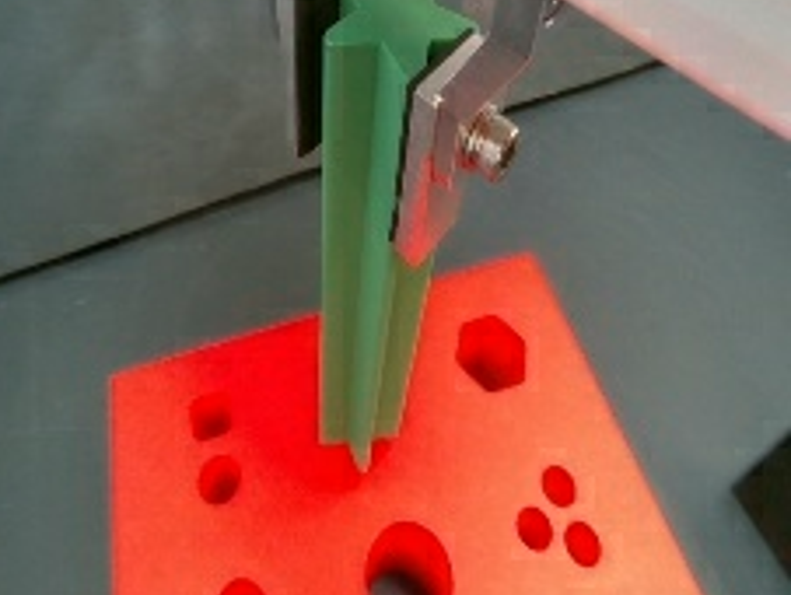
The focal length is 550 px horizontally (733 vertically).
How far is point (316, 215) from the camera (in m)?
0.392
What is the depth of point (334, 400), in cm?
20.9
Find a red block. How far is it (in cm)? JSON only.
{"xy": [551, 572], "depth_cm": 22.5}
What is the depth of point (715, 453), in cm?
30.4
